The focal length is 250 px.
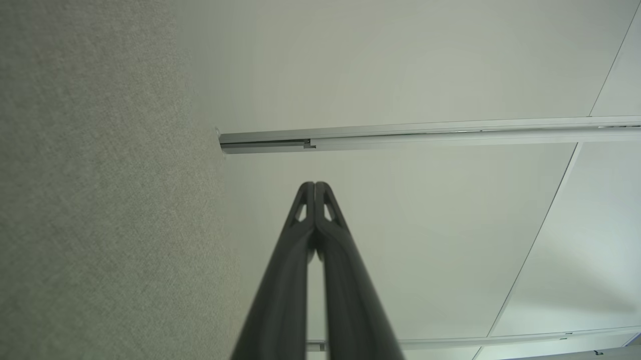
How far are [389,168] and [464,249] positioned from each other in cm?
47.0

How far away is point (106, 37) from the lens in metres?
0.18

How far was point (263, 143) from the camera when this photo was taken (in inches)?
27.83

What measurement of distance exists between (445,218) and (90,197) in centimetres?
89.1

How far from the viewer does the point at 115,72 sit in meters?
0.19

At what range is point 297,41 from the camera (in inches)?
22.32

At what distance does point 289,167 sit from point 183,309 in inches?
19.97

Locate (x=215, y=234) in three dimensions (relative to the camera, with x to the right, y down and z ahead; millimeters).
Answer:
(-145, 90, 339)

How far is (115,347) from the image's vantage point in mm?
168

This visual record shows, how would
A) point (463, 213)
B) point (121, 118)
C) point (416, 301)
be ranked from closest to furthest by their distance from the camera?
1. point (121, 118)
2. point (463, 213)
3. point (416, 301)

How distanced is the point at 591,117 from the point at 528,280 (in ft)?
2.32

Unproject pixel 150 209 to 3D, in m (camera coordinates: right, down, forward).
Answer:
(-0.151, 0.036, 0.215)

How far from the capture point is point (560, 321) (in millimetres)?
1143

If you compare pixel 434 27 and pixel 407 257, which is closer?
pixel 434 27

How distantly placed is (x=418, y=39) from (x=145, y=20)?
54.3 centimetres

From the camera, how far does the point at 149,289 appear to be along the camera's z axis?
0.21 meters

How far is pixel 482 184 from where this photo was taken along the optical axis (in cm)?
75.2

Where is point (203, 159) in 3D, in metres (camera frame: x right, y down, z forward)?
(-0.155, -0.015, 0.327)

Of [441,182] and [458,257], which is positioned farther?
[458,257]

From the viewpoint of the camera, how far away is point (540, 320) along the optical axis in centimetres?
112.8

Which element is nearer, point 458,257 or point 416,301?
point 458,257

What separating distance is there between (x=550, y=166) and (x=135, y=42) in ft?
3.33

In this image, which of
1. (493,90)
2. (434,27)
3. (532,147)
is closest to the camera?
(434,27)
